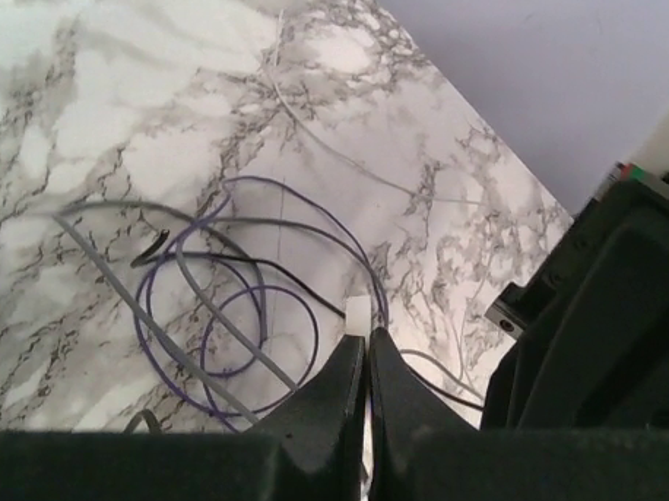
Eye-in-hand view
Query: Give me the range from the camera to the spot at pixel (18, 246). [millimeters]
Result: 240 mm or so.
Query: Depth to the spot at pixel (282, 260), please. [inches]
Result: 12.9 in or so.
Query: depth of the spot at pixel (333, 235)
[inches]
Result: Somewhere near 14.4 in.
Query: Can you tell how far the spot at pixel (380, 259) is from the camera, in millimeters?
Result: I'd estimate 386 mm.
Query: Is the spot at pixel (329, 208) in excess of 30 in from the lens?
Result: No
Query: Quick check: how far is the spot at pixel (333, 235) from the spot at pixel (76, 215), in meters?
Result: Straight line: 0.154 m.
